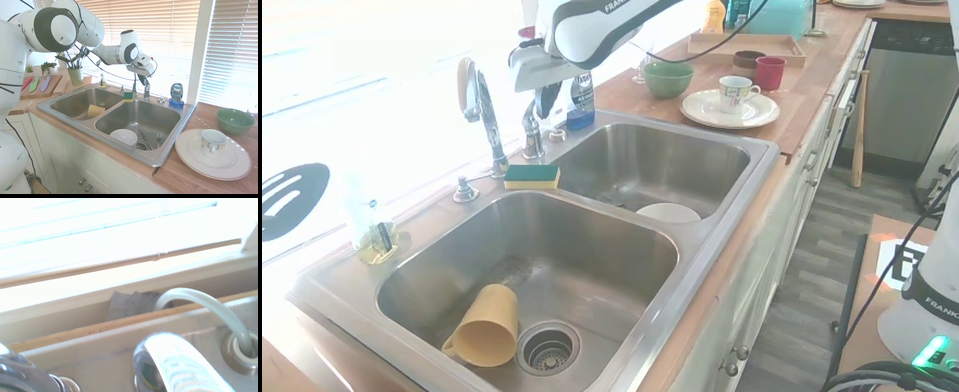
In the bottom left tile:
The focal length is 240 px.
Depth to pixel (230, 341), please. Answer in centimeters. Use a full sentence. The photo places pixel (230, 341) at a depth of 28.9 centimetres.
